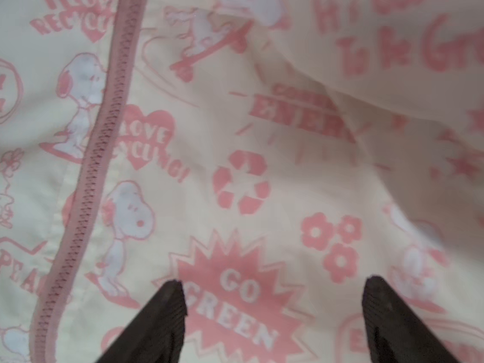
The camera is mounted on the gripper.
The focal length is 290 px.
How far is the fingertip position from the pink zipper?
13.1 centimeters
